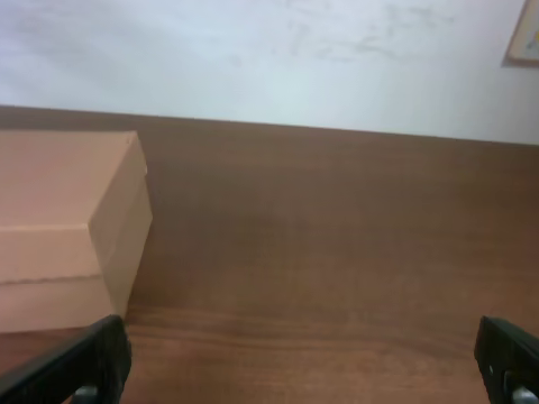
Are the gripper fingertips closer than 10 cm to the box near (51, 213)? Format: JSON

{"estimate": false}

